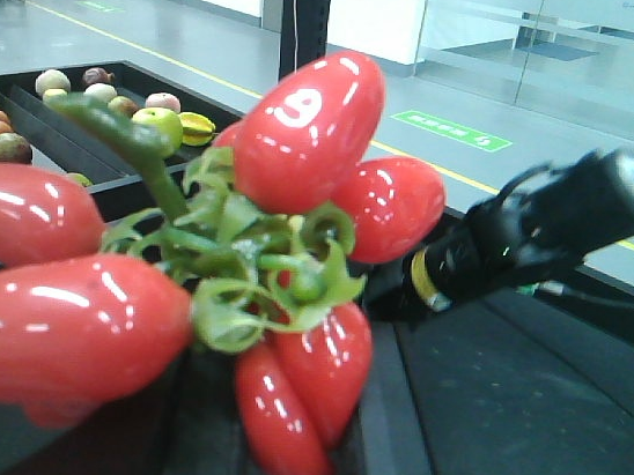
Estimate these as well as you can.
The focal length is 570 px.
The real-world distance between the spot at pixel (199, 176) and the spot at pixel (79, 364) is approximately 4cm.
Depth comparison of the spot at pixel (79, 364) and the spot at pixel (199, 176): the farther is the spot at pixel (199, 176).
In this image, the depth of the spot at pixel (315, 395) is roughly 9cm.
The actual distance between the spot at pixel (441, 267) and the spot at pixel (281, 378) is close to 33cm.
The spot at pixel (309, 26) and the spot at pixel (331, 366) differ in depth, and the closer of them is the spot at pixel (331, 366).
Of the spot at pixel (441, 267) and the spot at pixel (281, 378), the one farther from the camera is the spot at pixel (441, 267).
